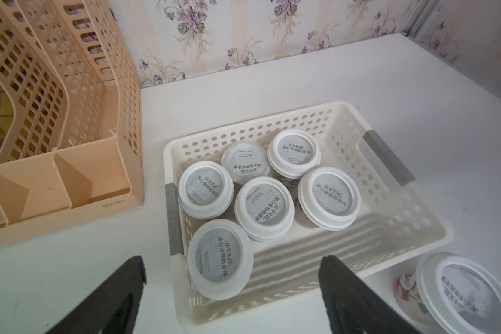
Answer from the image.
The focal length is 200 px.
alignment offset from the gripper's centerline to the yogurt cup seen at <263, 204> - right: 3.7 centimetres and down: 7.7 centimetres
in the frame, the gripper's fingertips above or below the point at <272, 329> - above
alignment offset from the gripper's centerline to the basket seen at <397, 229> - right: 22.0 centimetres and down: 12.1 centimetres
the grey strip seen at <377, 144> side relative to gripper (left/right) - right
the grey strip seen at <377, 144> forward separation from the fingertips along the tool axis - 18.7 centimetres
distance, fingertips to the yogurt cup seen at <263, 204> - 15.5 centimetres
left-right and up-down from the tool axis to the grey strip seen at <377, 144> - right: 19.8 centimetres and down: 2.9 centimetres
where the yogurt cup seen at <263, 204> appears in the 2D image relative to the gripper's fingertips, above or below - above
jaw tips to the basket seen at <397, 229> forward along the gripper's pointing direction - 13.3 centimetres
